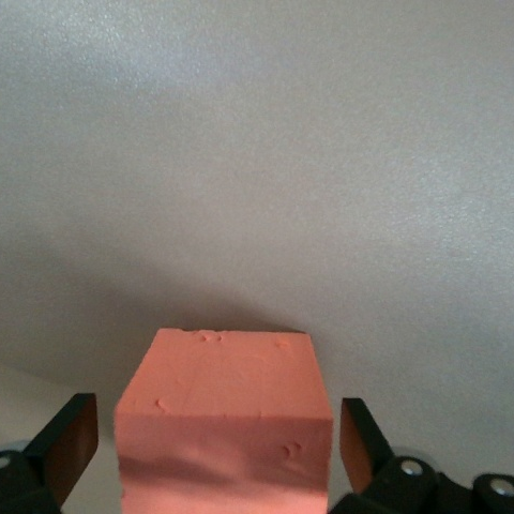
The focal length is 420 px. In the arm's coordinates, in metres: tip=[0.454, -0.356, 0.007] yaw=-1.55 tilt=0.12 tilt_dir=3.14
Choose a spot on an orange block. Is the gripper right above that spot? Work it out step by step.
Orange block: pixel (223, 423)
Going straight down, the gripper lands at: (219, 418)
Offset right in the picture ≈ 0.005 m
Offset up in the picture ≈ 0.027 m
Picture right, in the arm's axes = (cos(yaw), sin(yaw)) = (cos(-1.55), sin(-1.55)) = (0.021, -1.000)
Picture up, in the arm's axes = (-sin(yaw), cos(yaw)) = (1.000, 0.021)
Move = offset right * picture right + offset up * picture up = 0.005 * (0.021, -1.000) + 0.027 * (1.000, 0.021) = (0.027, -0.004) m
Target = tip + move = (0.454, -0.356) + (0.027, -0.004) = (0.481, -0.360) m
Distance to move = sqrt(0.027^2 + (-0.004)^2) = 0.027 m
Lined up (within 0.02 m)? 0.027 >= 0.02, so no
